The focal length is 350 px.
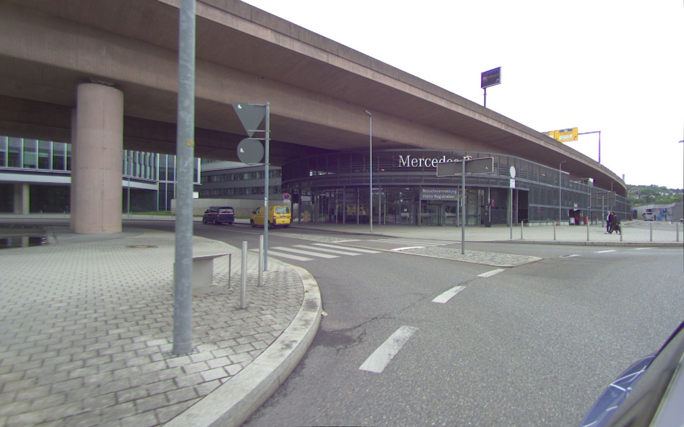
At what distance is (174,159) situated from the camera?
6986cm

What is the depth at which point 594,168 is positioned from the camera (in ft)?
234

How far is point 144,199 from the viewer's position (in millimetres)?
66850

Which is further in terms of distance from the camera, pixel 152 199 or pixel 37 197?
pixel 152 199

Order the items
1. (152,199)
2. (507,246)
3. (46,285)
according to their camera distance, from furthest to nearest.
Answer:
(152,199)
(507,246)
(46,285)

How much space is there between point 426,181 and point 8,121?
112 ft

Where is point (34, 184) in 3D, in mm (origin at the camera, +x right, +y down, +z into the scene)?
(-49395, -3927, 57554)

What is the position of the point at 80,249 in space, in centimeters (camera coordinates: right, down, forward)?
(-793, 119, 1092)

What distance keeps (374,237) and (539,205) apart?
30.6 metres

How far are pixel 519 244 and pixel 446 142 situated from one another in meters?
23.8

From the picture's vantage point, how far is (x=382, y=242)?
15729mm

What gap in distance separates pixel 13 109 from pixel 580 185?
6733 centimetres

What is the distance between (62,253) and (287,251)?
21.8 ft

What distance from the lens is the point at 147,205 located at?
6713 cm

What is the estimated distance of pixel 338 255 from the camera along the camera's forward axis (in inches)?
465

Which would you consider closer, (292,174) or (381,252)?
(381,252)

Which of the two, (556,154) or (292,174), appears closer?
(292,174)

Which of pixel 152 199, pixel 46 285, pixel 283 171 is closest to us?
pixel 46 285

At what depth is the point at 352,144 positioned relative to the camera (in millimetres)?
34446

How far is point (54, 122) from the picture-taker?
28438mm

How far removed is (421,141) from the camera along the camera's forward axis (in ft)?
115

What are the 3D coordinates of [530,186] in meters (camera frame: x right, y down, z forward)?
(21.54, -2.49, 39.34)

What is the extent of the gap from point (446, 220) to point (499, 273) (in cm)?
3000
